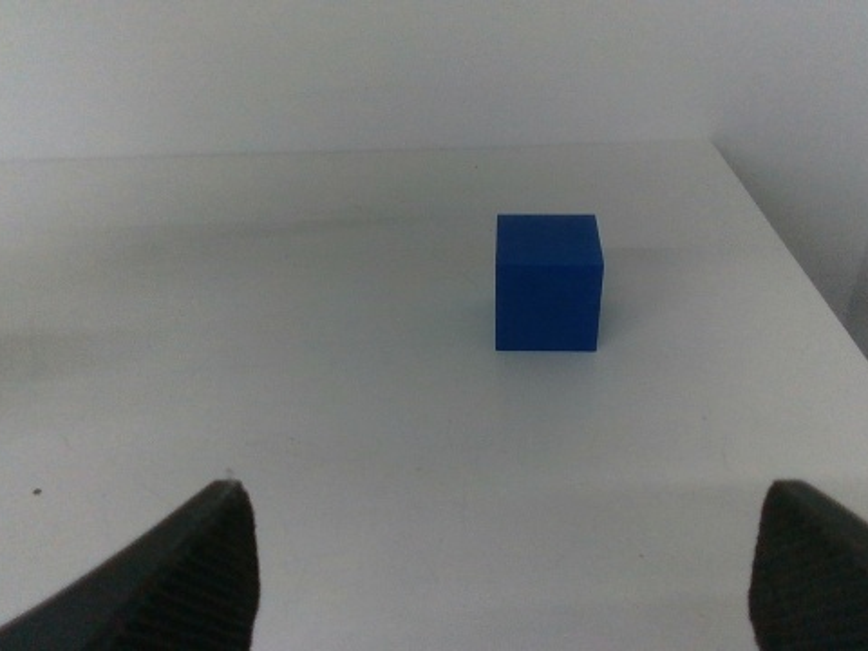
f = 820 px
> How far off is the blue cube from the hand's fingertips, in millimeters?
265 mm
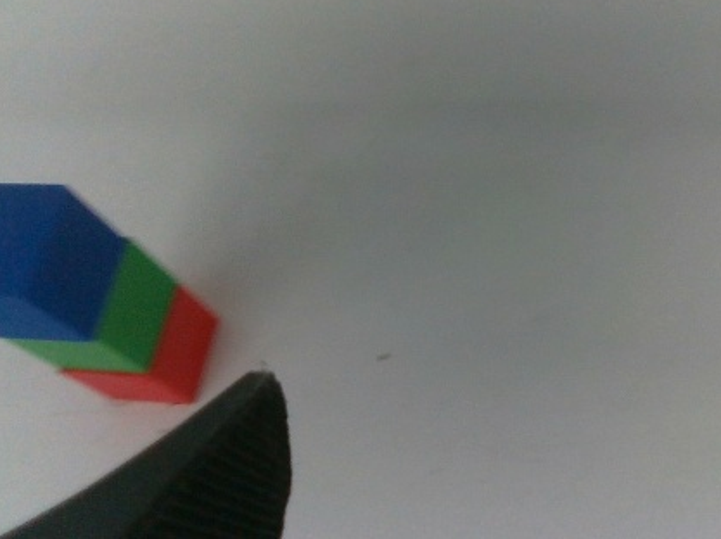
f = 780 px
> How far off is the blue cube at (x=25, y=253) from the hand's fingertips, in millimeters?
263 mm
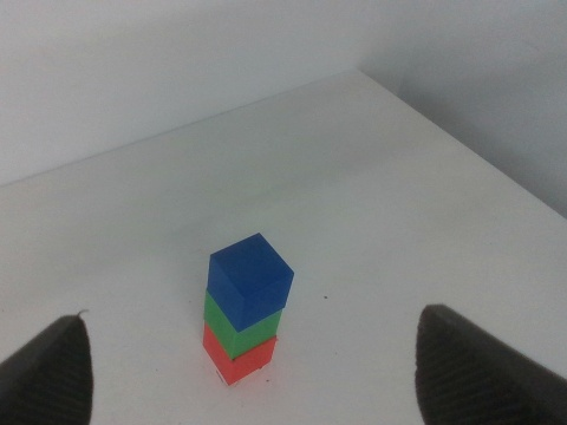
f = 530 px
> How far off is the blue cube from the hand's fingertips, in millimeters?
303 mm
